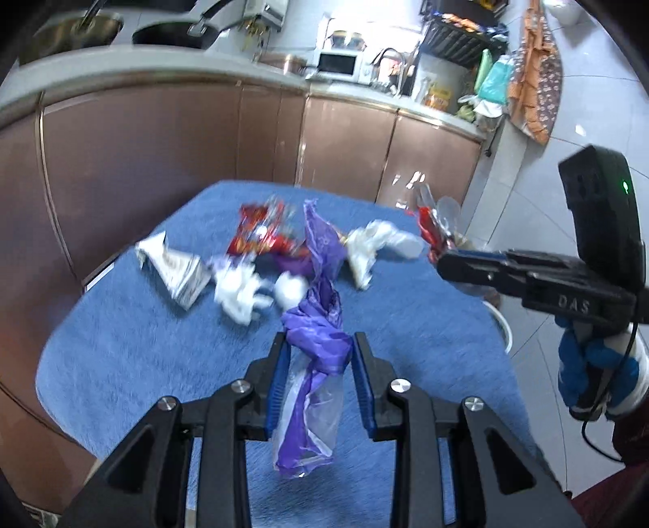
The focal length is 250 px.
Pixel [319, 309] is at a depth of 0.114 m.
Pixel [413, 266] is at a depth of 0.406 m.
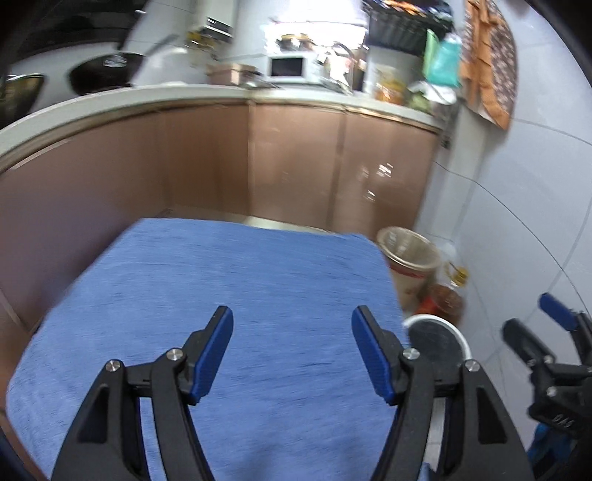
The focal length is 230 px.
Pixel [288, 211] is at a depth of 1.224 m.
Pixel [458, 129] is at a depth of 0.600 m.
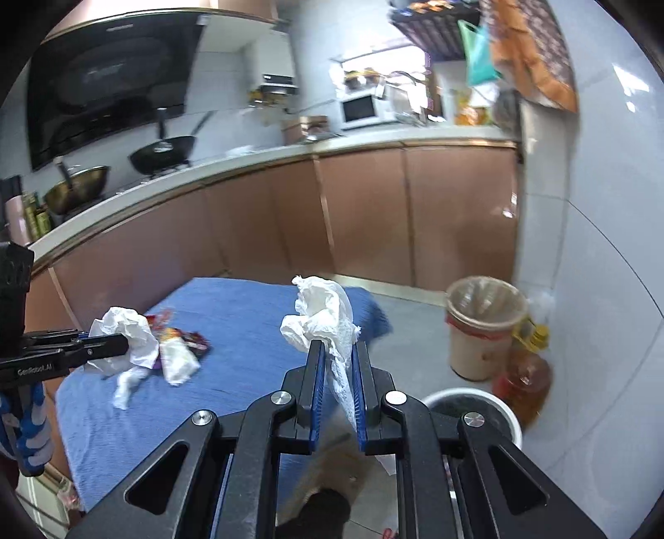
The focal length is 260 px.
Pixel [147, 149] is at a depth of 0.653 m.
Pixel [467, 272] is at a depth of 0.991 m.
